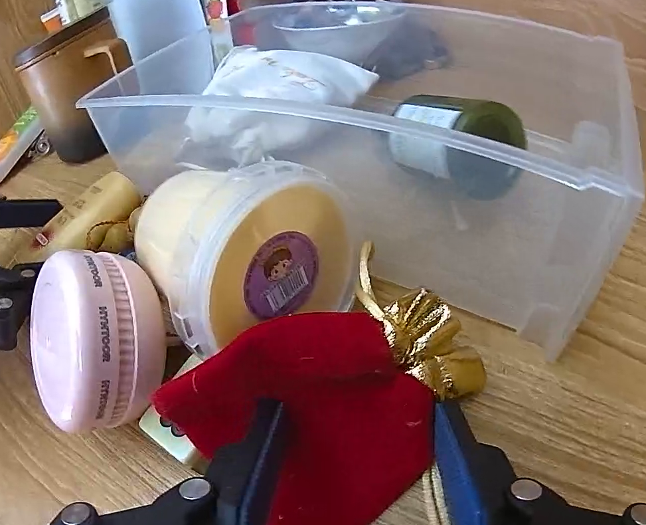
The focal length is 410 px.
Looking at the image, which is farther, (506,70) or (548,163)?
(506,70)

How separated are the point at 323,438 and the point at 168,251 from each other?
0.233ft

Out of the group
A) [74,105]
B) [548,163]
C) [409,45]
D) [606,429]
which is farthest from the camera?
[74,105]

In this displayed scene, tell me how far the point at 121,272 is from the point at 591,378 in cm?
16.5

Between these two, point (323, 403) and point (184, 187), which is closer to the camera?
point (323, 403)

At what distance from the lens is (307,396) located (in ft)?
0.36

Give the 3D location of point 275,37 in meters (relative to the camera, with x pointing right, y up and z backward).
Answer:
(-0.040, 0.177, -0.286)

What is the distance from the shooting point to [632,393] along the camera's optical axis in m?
0.11

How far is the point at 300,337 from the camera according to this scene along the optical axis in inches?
4.30

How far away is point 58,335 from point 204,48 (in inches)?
8.75

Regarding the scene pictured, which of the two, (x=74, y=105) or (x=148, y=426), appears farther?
(x=74, y=105)

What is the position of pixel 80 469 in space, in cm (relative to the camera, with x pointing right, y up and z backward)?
(-9.7, -7.6, -12.3)

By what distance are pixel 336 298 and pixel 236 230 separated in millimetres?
52

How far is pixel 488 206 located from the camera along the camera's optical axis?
10.5 centimetres

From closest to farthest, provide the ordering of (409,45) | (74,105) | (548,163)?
(548,163) < (409,45) < (74,105)

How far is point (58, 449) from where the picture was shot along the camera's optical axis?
0.13m

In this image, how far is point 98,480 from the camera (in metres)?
0.12

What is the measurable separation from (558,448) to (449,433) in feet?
0.16

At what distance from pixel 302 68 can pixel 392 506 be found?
229 mm

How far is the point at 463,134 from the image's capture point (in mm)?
96

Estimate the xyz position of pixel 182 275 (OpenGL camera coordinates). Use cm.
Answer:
(-3.7, -0.3, -10.4)

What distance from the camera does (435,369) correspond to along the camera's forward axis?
0.12m

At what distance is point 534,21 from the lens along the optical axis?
0.26m
